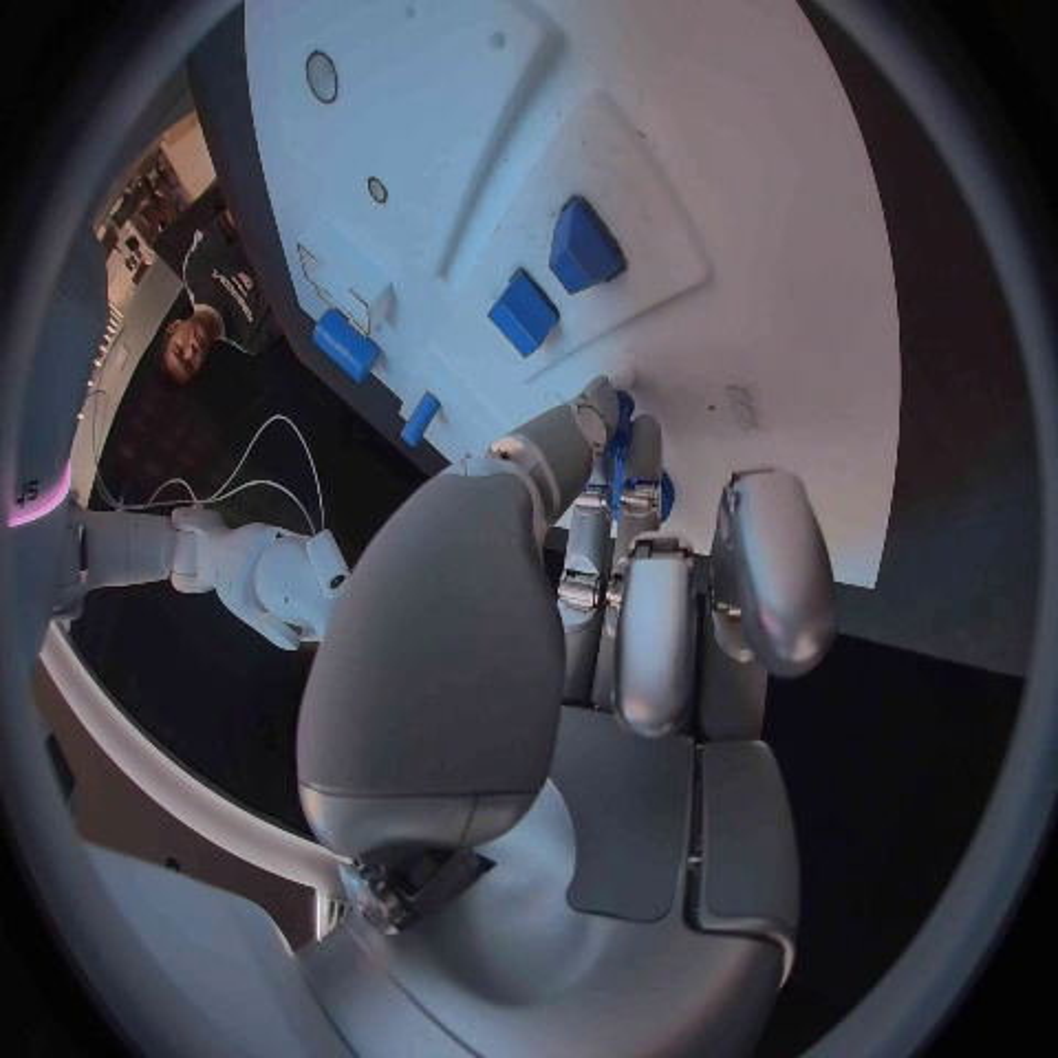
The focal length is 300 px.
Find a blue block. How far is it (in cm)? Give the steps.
Pixel: (523, 309)
Opposite edges: (505, 292), (546, 339)
Size in the image = sqrt((546 - 505)^2 + (339 - 292)^2) = 62 px
Physical size: about 2.0 cm
Depth = focal length * physical size / size in the image = 300 * 2.0 / 62 = 9.7 cm
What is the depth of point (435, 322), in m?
0.16
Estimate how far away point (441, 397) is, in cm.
22.4
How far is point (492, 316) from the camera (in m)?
0.10
